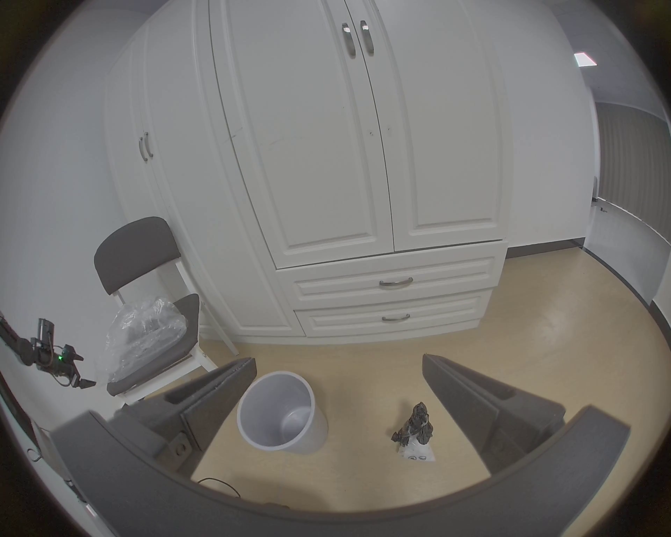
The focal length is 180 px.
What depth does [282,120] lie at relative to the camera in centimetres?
37.5

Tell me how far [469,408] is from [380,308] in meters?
0.626

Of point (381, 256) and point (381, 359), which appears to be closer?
point (381, 256)

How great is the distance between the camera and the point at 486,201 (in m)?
0.416

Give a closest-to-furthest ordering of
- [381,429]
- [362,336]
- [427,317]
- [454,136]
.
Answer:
1. [454,136]
2. [381,429]
3. [427,317]
4. [362,336]

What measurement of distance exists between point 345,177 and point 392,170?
0.412ft

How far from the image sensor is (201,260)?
63.9 centimetres

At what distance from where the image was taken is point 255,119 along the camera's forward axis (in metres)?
0.373

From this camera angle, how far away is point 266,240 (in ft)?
1.852

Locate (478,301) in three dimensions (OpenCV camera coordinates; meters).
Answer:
(0.570, 0.128, 0.598)

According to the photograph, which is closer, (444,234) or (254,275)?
(444,234)

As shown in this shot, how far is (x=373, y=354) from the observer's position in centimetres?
73.7

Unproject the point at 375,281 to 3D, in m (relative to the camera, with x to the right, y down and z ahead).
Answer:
(0.131, 0.041, 0.583)

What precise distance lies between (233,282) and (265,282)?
151mm

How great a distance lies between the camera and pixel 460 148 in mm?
360

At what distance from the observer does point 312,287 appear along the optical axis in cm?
62.4

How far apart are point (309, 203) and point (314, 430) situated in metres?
0.621

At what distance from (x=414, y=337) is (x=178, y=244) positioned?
1.101 meters

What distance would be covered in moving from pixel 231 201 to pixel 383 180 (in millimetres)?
458

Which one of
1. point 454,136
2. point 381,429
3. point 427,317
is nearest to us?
point 454,136

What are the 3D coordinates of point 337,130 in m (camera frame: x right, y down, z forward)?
(0.006, -0.344, 0.383)

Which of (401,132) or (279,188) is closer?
(401,132)

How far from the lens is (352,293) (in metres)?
0.621
